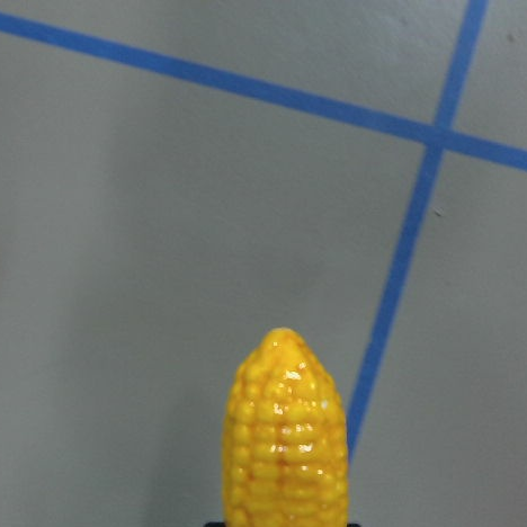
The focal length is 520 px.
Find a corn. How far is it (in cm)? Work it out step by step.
Location: (285, 427)
Edges: (223, 434), (345, 434)
Size in the image = 345 - 223 = 122 px
True size ~ 3.6 cm
Depth = focal length * true size / size in the image = 520 * 3.6 / 122 = 15.3 cm
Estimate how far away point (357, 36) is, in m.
0.27
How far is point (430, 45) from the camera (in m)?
0.27
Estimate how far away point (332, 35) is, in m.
0.27
